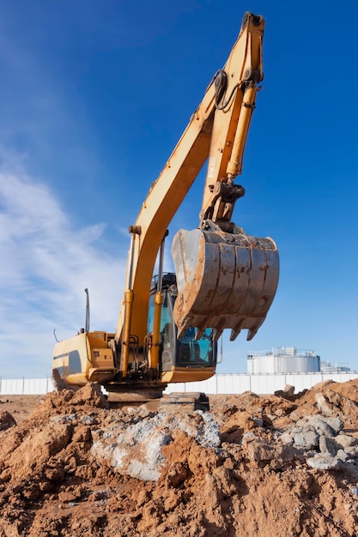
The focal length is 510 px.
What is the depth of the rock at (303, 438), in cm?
534.8
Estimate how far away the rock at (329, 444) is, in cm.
528.3
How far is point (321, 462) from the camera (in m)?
4.707
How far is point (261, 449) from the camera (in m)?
4.605
